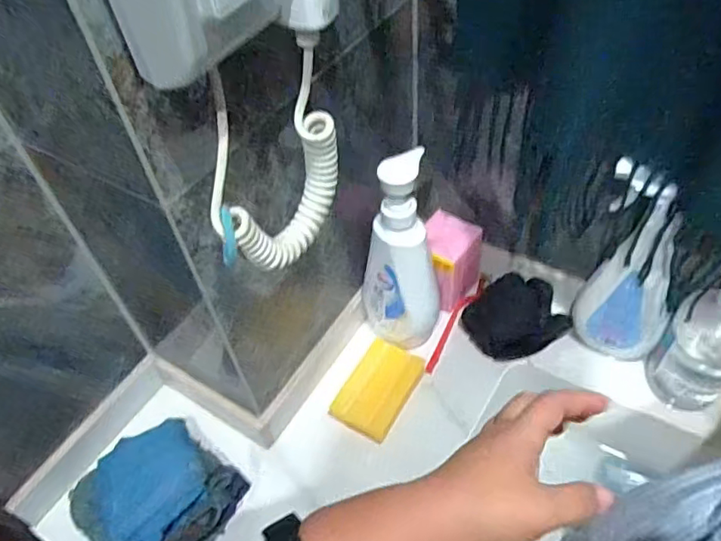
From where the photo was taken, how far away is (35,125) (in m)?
0.459

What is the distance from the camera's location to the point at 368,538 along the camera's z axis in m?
0.311

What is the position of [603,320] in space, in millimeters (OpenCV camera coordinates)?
(269, 56, 638)

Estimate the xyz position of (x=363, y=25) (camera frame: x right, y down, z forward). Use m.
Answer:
(0.002, -0.213, 0.502)

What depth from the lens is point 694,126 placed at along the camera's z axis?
474 millimetres

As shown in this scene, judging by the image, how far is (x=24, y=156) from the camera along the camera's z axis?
1.524ft

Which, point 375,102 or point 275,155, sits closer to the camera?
point 275,155

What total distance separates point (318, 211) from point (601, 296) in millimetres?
342

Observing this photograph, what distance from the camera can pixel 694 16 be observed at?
447 mm

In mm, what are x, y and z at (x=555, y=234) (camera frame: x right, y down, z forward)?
(229, -42, 677)

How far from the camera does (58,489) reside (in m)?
0.608

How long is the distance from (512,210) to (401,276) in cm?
18.4

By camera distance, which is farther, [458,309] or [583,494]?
[458,309]

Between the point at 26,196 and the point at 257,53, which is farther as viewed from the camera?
the point at 26,196

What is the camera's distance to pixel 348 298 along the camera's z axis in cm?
69.4

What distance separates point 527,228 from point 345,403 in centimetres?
30.1

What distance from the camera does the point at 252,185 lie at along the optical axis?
1.484 feet

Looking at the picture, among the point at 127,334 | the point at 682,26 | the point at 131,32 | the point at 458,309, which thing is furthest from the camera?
the point at 458,309

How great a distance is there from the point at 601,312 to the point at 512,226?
147mm

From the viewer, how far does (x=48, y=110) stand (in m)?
0.465

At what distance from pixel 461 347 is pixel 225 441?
0.975ft

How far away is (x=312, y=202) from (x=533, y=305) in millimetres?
374

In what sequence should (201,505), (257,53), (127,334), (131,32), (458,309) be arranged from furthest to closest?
(458,309) → (127,334) → (201,505) → (257,53) → (131,32)
